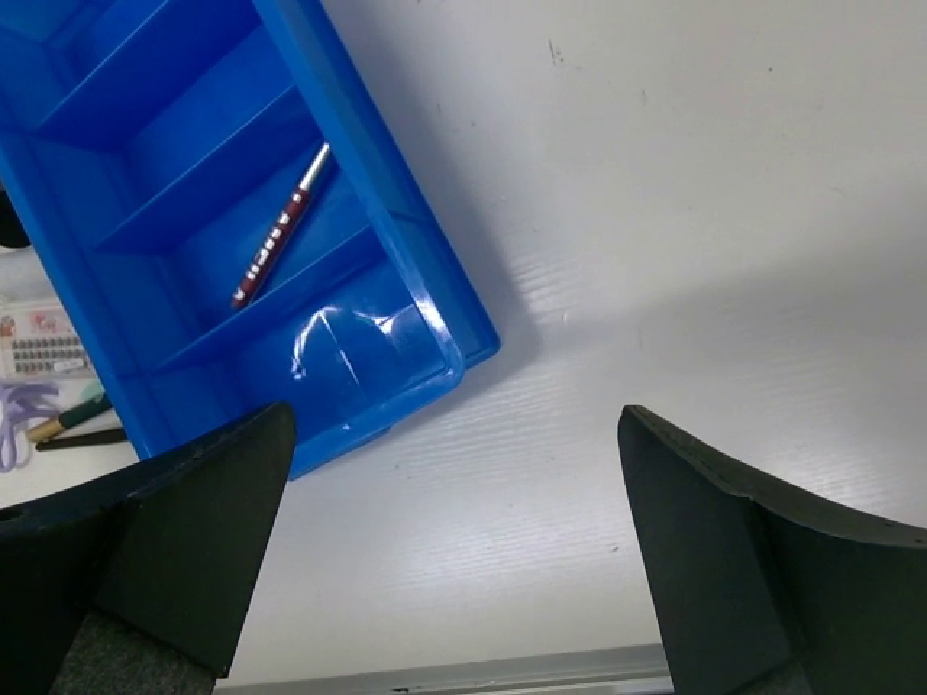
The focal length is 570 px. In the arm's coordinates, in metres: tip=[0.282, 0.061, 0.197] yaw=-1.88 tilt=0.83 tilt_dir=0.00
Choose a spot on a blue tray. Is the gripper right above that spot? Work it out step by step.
Blue tray: pixel (165, 122)
Going straight down, the gripper lands at: (570, 348)
Error right in the picture ≈ -0.270 m
Error up in the picture ≈ 0.145 m
Picture right, in the arm's axes = (cos(yaw), sin(yaw)) = (cos(-1.88), sin(-1.88)) = (-0.304, -0.953)
Picture up, in the arm's axes = (-sin(yaw), cos(yaw)) = (0.953, -0.304)
Move = error right · picture right + error up · picture up = -0.270 · (-0.304, -0.953) + 0.145 · (0.953, -0.304) = (0.220, 0.213) m
New position = tip + move = (0.282, 0.061) + (0.220, 0.213) = (0.502, 0.274) m
Length of the move = √(0.220² + 0.213²) = 0.306 m
Lined up (within 0.02 m)? 0.306 ≥ 0.02, so no
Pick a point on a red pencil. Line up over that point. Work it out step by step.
Red pencil: pixel (278, 235)
Going straight down, the gripper lands at: (570, 348)
Error right in the picture ≈ -0.177 m
Error up in the picture ≈ 0.066 m
Picture right, in the arm's axes = (cos(yaw), sin(yaw)) = (cos(-1.88), sin(-1.88)) = (-0.304, -0.953)
Picture up, in the arm's axes = (-sin(yaw), cos(yaw)) = (0.953, -0.304)
Move = error right · picture right + error up · picture up = -0.177 · (-0.304, -0.953) + 0.066 · (0.953, -0.304) = (0.117, 0.149) m
New position = tip + move = (0.282, 0.061) + (0.117, 0.149) = (0.399, 0.210) m
Length of the move = √(0.117² + 0.149²) = 0.189 m
Lined up to begin with (within 0.02 m)? 0.189 ≥ 0.02, so no
